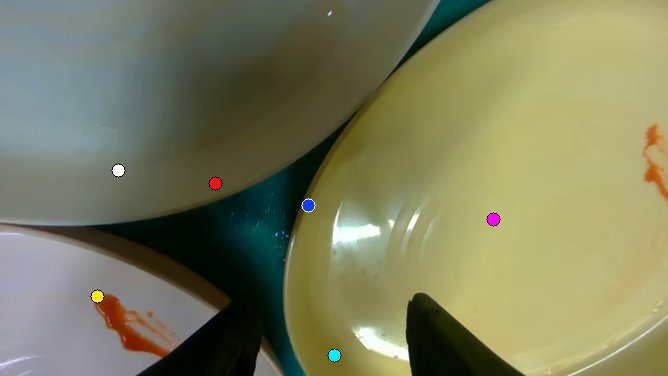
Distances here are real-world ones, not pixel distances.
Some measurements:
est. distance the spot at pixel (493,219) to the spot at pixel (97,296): 13.9 centimeters
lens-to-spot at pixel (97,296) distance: 11.4 centimeters
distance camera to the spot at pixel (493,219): 12.0 centimeters
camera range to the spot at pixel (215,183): 9.3 centimeters
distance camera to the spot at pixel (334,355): 13.1 centimeters
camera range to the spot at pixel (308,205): 10.6 centimeters
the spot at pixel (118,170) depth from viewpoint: 9.2 centimeters
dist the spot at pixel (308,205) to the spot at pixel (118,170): 5.4 centimeters
